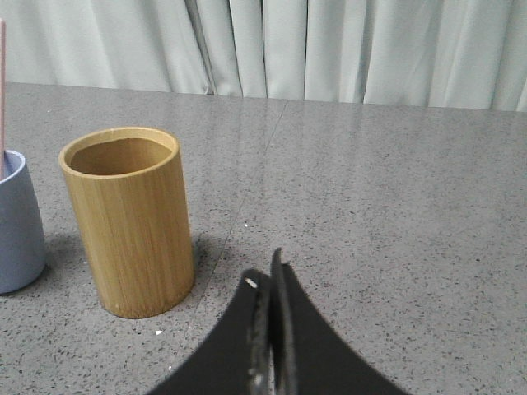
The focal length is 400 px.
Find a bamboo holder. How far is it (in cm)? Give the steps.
Location: (140, 276)
Edge pixels: (112, 129), (165, 310)
Span in the image = sqrt((165 - 112)^2 + (310 - 129)^2) = 189 px
Actual span: about 15.0 cm
Depth = focal length * actual span / span in the image = 400 * 15.0 / 189 = 31.7 cm
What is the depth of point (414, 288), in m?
0.348
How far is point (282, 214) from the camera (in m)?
0.444
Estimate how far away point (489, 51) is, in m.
0.661
